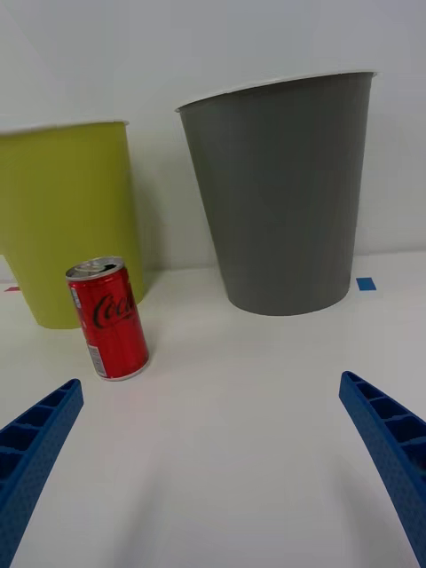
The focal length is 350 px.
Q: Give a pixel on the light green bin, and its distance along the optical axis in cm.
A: x=67, y=213, 38 cm
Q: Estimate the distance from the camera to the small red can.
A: About 30 cm
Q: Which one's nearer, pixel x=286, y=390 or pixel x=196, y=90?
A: Pixel x=286, y=390
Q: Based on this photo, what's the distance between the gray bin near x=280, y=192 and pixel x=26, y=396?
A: About 31 cm
